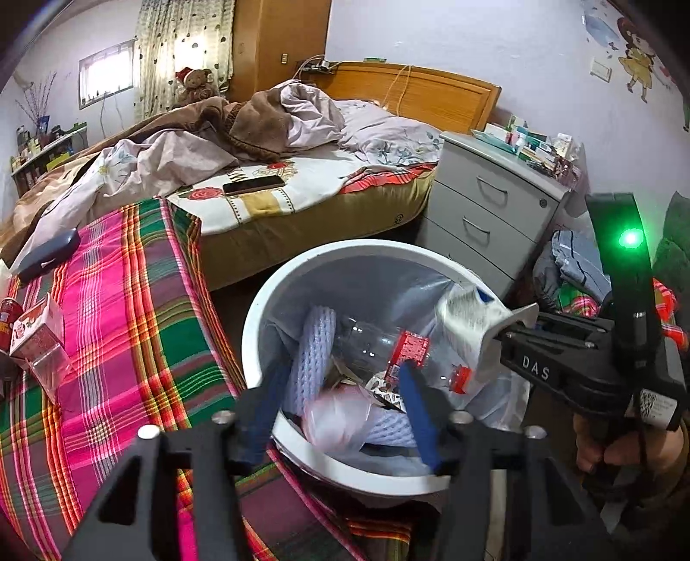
Say how much deeper the surface at 224,88 sits than the surface at 201,224. About 127.1 cm
Based on this photo, what's the distance between the surface at 317,253 and the surface at 261,472? About 19.5 cm
Say whether the surface at 376,495 is located less than 6 cm from the camera that shot this. True or false? False
